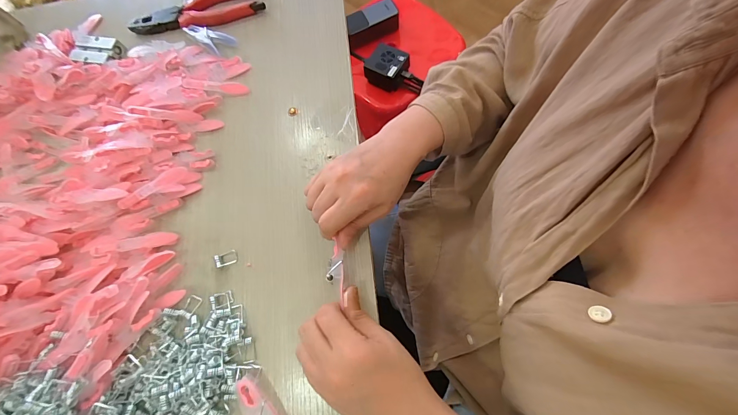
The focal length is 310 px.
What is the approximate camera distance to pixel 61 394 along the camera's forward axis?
275mm

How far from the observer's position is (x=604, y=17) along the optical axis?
0.730 ft

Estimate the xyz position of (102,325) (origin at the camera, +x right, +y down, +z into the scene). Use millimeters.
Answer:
(-255, 113, 299)

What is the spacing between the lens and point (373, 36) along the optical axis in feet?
2.33

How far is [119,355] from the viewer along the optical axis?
0.992ft

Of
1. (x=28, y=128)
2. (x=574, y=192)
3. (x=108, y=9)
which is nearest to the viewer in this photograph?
(x=574, y=192)

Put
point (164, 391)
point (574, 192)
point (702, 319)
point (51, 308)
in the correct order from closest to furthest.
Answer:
point (702, 319) → point (574, 192) → point (164, 391) → point (51, 308)

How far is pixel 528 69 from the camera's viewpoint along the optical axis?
31.8 centimetres

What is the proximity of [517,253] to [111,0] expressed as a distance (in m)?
0.66

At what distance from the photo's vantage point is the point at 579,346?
184 millimetres

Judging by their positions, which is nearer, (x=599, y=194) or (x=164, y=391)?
(x=599, y=194)

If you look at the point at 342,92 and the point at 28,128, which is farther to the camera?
the point at 28,128

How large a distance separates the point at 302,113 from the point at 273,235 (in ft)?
0.48

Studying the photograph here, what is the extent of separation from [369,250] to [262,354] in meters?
0.14

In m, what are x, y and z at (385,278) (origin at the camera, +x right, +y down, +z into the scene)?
(0.026, 0.113, 0.499)

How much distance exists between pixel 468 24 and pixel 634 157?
4.629 ft

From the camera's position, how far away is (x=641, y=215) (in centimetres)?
18.8

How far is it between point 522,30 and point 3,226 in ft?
1.93

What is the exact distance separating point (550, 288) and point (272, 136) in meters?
0.32

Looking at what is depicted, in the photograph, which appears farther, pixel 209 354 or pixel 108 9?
pixel 108 9

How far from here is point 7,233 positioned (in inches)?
13.23

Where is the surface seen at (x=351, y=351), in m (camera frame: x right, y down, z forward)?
(-0.013, 0.108, 0.234)

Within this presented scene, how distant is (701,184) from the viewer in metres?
0.16
